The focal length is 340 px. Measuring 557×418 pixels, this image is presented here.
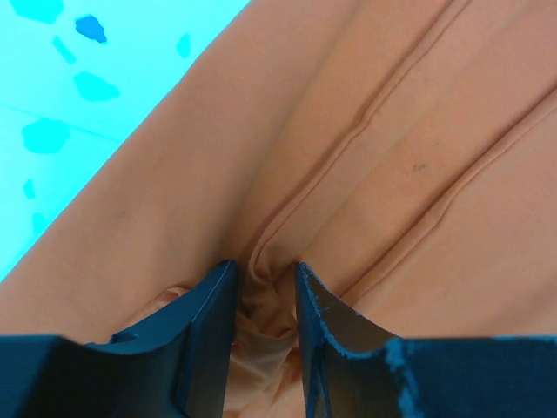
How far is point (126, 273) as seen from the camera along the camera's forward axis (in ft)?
0.481

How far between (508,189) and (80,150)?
0.612 ft

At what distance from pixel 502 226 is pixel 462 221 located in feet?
0.065

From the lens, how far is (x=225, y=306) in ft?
0.367

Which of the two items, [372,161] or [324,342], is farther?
[372,161]

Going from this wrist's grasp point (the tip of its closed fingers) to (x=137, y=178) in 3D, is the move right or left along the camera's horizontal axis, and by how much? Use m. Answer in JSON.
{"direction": "left", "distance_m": 0.052}

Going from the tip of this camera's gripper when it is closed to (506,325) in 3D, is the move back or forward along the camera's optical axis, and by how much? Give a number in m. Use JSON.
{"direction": "forward", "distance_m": 0.019}

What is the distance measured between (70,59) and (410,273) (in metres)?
0.169

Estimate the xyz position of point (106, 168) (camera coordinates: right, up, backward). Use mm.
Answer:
(-72, 18, -137)

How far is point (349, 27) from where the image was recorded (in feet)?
0.434

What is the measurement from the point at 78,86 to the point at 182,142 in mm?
47

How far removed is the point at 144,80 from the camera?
13.4 cm

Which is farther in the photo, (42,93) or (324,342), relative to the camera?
(42,93)

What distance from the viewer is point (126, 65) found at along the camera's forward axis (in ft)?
0.435

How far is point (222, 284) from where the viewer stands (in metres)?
0.112

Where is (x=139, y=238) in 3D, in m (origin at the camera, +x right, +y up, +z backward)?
(-0.061, -0.011, -0.143)

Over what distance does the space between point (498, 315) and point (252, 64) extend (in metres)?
0.164

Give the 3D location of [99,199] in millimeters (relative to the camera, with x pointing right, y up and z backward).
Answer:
(-77, 5, -140)

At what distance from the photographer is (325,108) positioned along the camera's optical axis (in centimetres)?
13.9

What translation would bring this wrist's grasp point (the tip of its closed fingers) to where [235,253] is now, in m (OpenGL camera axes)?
(-0.014, 0.006, -0.003)

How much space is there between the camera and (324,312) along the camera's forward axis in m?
0.089

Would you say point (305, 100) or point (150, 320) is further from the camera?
point (305, 100)

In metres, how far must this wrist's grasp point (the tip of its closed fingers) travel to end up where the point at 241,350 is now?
0.039

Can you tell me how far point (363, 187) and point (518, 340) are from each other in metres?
0.118

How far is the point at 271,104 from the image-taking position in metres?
0.133

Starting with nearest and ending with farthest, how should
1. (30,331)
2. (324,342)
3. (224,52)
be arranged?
(324,342) → (224,52) → (30,331)

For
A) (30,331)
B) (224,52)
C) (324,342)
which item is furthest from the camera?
(30,331)
